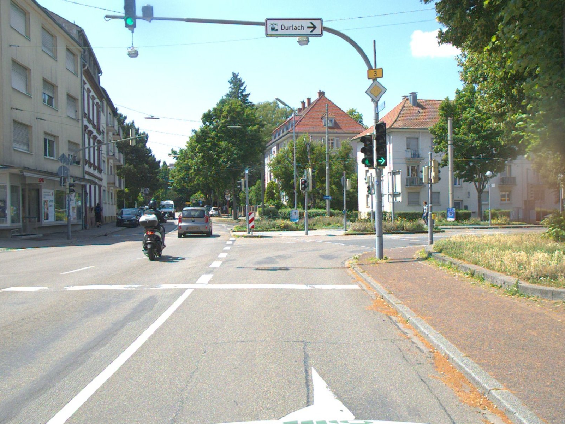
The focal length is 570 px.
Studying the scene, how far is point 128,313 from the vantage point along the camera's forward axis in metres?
8.08

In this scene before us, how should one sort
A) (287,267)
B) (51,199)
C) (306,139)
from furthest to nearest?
(306,139) → (51,199) → (287,267)

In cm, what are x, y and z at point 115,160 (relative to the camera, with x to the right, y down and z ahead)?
(-1876, -554, 6470)

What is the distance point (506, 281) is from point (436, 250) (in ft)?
16.5

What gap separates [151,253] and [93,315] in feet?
25.0

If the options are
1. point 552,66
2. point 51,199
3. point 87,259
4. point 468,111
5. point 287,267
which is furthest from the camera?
point 468,111

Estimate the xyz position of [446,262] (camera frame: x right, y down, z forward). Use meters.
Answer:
(3.65, 1.07, 12.61)

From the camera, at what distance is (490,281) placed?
392 inches

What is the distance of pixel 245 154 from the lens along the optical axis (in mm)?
65677

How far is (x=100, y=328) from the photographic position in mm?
7132

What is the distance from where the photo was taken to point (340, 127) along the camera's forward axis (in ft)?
261

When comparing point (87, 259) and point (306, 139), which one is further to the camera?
point (306, 139)

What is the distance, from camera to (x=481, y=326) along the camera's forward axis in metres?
6.71

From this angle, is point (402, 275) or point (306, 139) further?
point (306, 139)

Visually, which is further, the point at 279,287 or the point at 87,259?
the point at 87,259

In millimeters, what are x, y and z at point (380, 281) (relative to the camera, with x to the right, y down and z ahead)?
(1880, 1268, 10923)

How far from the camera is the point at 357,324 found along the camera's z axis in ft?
24.1

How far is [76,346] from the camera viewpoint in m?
6.23

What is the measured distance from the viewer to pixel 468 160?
5327 centimetres

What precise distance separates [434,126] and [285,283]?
46.1m

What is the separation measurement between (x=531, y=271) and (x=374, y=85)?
274 inches

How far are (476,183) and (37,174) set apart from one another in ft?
127

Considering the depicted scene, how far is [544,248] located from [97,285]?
32.0ft
